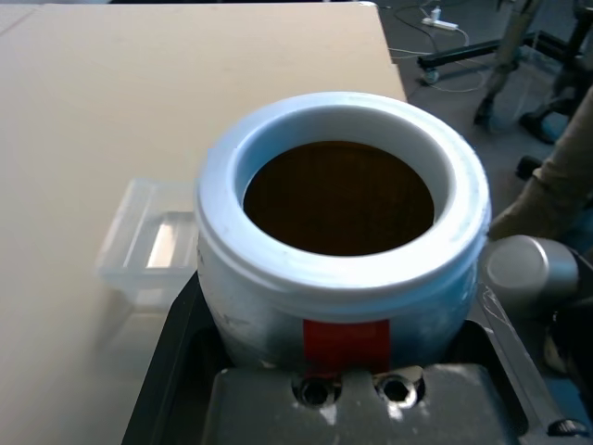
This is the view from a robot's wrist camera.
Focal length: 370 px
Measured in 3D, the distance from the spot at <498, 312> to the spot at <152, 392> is 74 millimetres.
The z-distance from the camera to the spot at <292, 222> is 96 millimetres.
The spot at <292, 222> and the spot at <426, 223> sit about 34 millimetres from each other.
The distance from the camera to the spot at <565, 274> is 307 millimetres.
